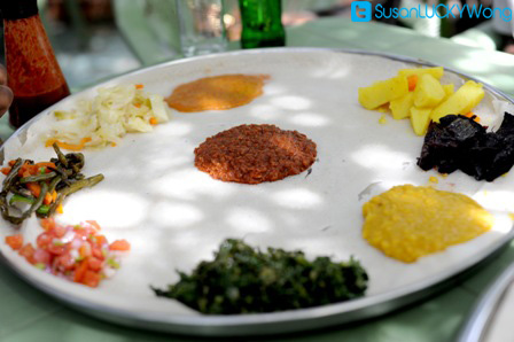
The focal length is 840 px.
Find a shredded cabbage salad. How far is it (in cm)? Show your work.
Position in the image: (108, 117)
Edges: (46, 137), (163, 101)
Span in the image = √((163 - 46)² + (137 - 101)²) = 122 px
Actual span ≈ 11.8 cm
Distance from the camera = focal length · actual span / span in the image = 840 · 11.8 / 122 = 81.2 cm
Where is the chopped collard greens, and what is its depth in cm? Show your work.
Position in the image: (265, 280)
Edges: (155, 289), (366, 278)
Span in the image = √((366 - 155)² + (289 - 278)²) = 211 px
Actual span ≈ 14.2 cm
Distance from the camera = focal length · actual span / span in the image = 840 · 14.2 / 211 = 56.5 cm
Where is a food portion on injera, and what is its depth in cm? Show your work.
Position in the image: (255, 154)
Edges: (195, 157), (316, 150)
Span in the image = √((316 - 195)² + (157 - 150)²) = 121 px
Actual span ≈ 10.5 cm
Distance from the camera = focal length · actual span / span in the image = 840 · 10.5 / 121 = 72.9 cm
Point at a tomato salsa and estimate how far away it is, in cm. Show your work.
Position in the image: (72, 251)
Edges: (6, 241), (119, 258)
Span in the image = √((119 - 6)² + (258 - 241)²) = 114 px
Actual span ≈ 8.4 cm
Distance from the camera = focal length · actual span / span in the image = 840 · 8.4 / 114 = 61.9 cm
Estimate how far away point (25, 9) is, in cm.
78.7
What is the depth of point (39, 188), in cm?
69.0
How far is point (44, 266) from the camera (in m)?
0.607
